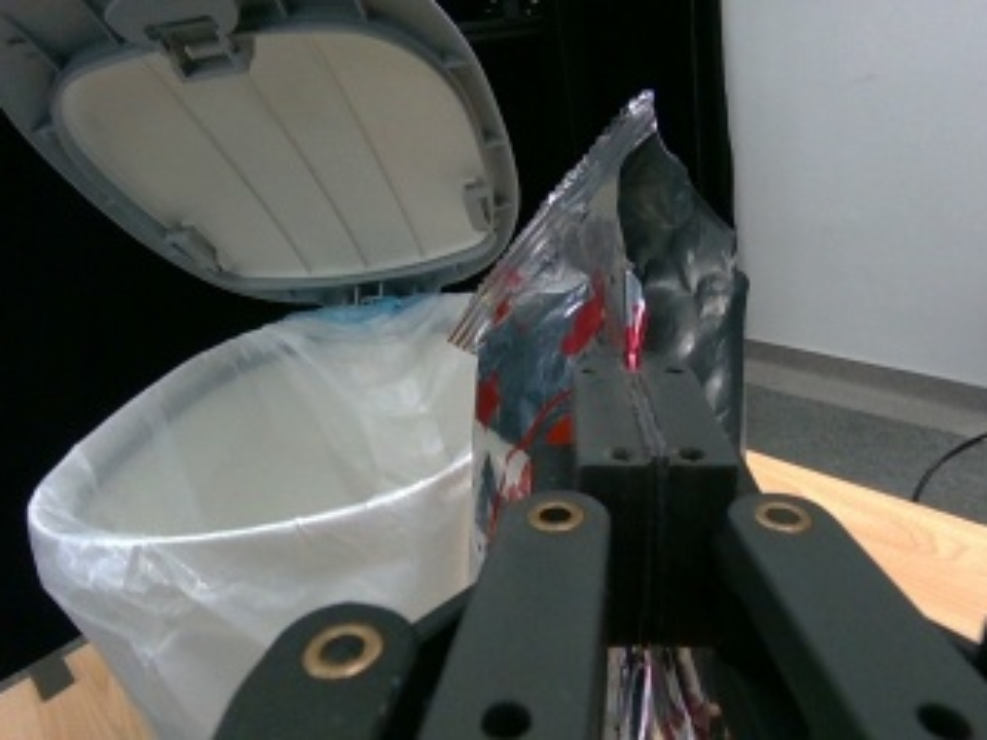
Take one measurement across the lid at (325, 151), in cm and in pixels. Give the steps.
Physical size ~ 19.4 cm
Edge pixels: (38, 151), (510, 151)
Apparent size = 510 - 38 = 472 px
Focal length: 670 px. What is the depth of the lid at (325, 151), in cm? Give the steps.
Distance from the camera = focal length * physical size / apparent size = 670 * 19.4 / 472 = 27.5 cm
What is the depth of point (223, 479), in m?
0.35
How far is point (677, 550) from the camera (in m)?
0.08
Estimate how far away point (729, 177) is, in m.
1.84
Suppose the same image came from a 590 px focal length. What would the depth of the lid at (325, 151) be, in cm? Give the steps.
Distance from the camera = focal length * physical size / apparent size = 590 * 19.4 / 472 = 24.2 cm
